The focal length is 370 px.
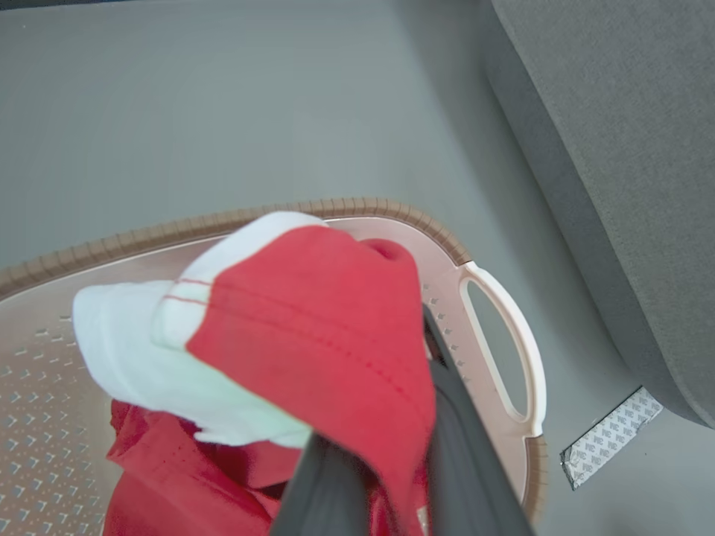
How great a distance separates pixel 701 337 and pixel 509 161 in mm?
308

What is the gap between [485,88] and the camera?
0.520 m

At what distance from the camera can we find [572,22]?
31.0 centimetres

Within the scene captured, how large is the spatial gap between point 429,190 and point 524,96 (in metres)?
0.142

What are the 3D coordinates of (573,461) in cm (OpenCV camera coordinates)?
(24.2, 21.8, 37.6)

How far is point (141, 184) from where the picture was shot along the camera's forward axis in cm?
36.1

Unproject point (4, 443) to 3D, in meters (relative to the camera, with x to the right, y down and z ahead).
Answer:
(-0.185, 0.092, 0.192)

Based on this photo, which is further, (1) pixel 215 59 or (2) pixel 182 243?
(1) pixel 215 59

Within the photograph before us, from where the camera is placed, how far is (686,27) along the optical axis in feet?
0.785

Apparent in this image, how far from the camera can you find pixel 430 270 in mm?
253

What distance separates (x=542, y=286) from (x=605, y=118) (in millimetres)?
208

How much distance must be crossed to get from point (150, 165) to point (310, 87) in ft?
0.656

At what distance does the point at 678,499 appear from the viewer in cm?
39.3

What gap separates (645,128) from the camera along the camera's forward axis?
28.0cm

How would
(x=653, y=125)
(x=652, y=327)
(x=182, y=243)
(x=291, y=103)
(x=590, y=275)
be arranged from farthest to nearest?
1. (x=291, y=103)
2. (x=590, y=275)
3. (x=652, y=327)
4. (x=653, y=125)
5. (x=182, y=243)

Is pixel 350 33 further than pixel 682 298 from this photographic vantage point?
Yes

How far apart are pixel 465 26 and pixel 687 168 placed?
42.2cm

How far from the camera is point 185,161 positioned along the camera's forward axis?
379mm

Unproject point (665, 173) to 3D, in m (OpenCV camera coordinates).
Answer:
(0.251, -0.078, 0.275)

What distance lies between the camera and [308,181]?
1.337 ft

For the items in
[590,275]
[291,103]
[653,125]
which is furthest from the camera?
[291,103]

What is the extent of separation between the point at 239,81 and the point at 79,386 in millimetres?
340
